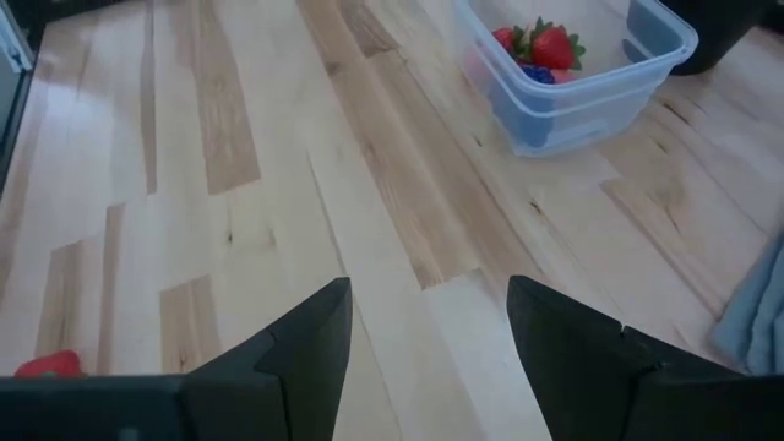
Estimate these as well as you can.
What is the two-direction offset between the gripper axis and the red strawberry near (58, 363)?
Translate 0.217 m to the left and 0.110 m down.
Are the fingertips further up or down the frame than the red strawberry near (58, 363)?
In the frame, the fingertips appear further up.
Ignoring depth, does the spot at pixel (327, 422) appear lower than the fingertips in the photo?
Yes.
